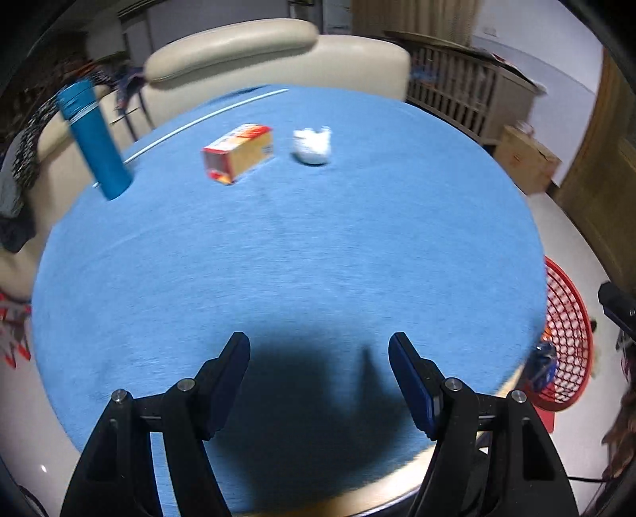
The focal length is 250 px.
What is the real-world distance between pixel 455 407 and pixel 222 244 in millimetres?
221

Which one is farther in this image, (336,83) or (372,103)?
(336,83)

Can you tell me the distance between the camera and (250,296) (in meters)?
0.19

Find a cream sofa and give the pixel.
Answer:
[239,52]

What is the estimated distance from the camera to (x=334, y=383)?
0.15 metres

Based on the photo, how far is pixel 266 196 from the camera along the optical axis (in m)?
0.26

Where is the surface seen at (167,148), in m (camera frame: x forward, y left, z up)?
(0.381, 0.302, 0.254)

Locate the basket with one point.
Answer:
(569, 338)

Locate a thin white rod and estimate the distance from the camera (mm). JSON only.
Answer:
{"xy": [207, 117], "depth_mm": 456}

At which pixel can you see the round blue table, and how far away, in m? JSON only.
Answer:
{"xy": [278, 247], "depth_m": 0.218}

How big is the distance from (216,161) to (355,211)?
0.577ft

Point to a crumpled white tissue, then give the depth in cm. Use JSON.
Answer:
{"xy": [312, 145], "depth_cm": 26.5}

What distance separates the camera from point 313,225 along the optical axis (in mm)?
232

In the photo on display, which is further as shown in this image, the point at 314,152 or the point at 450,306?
the point at 314,152

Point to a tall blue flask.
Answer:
(95, 139)

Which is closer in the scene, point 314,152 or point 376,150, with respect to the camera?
point 314,152

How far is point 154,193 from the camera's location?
0.29 m

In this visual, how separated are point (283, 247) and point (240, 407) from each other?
13.8 centimetres

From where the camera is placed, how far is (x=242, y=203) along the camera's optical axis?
0.839ft

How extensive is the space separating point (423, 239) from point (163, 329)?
0.817ft

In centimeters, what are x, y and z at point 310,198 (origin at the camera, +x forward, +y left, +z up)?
(25.5, 0.7, 8.0)

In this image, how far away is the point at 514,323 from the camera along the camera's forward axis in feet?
0.54

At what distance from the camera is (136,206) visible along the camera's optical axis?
27.4 cm
